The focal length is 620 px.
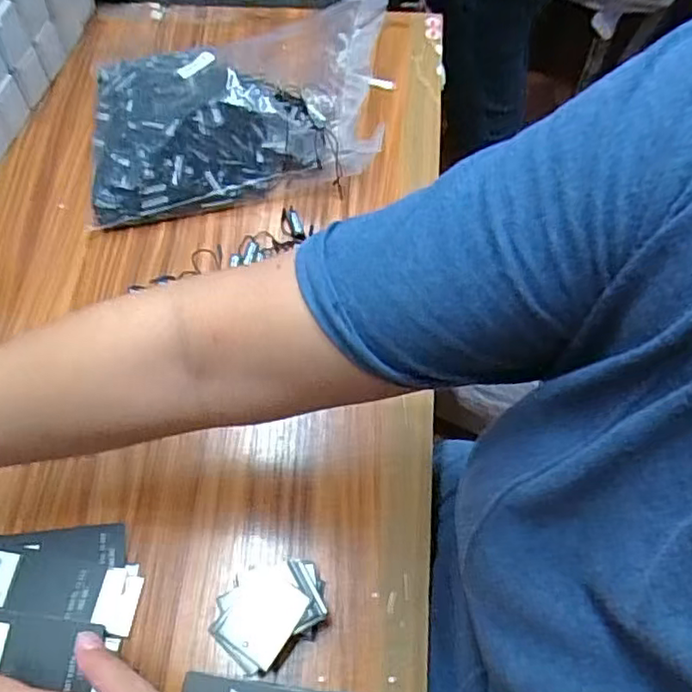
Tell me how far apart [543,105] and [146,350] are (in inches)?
76.98

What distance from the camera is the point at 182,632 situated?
377 mm

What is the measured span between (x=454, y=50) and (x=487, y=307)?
2.894 ft

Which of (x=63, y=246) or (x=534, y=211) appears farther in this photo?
(x=63, y=246)

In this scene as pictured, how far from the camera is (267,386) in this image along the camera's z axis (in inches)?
11.15

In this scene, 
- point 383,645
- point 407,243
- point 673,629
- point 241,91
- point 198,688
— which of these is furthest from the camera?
point 241,91

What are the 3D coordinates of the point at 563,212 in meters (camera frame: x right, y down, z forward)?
(0.069, -0.042, 0.215)

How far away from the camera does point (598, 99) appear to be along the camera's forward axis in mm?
217

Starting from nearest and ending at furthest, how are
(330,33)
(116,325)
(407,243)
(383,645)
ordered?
(407,243), (116,325), (383,645), (330,33)

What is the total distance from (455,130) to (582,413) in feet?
3.296

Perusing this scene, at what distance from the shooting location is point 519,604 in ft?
0.850

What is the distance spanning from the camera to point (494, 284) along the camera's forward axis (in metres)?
0.231

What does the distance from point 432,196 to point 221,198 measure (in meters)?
0.332

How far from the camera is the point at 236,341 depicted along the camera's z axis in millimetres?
278

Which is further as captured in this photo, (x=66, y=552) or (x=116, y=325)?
(x=66, y=552)

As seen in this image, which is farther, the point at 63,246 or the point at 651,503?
the point at 63,246

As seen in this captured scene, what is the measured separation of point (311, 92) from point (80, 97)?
0.747 feet

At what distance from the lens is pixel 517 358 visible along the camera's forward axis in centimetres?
26.2

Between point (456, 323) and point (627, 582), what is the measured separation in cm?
10.8

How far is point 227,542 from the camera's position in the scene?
40.9cm

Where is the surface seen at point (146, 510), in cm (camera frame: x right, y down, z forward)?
(-14.3, 11.8, 42.1)

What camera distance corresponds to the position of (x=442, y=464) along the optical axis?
458 mm

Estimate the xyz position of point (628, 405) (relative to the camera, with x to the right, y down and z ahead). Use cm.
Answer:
(9.7, 2.2, 22.6)
